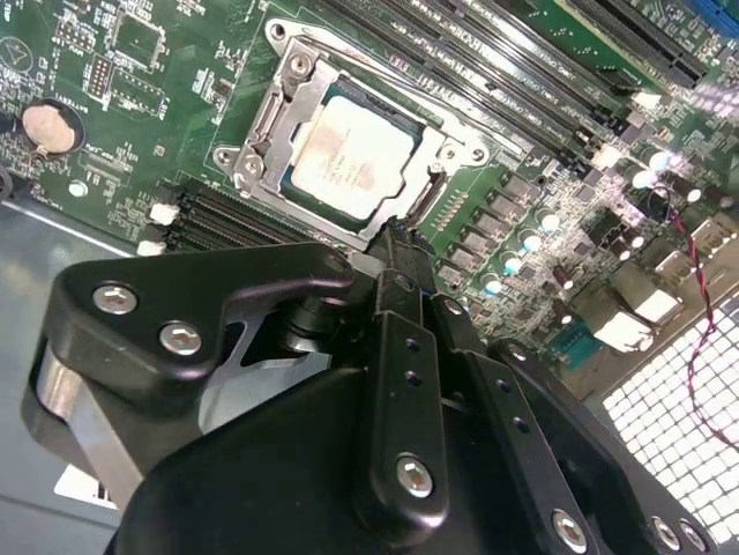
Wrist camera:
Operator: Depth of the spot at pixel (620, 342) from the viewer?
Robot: approximately 0.216 m
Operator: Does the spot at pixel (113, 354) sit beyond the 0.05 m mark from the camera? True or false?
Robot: true
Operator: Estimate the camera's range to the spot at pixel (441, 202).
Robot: approximately 0.209 m
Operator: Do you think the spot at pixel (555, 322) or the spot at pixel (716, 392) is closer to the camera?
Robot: the spot at pixel (716, 392)
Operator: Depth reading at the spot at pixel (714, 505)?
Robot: approximately 0.166 m
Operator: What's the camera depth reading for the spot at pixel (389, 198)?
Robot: approximately 0.200 m
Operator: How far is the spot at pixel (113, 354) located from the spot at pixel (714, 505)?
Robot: approximately 0.206 m
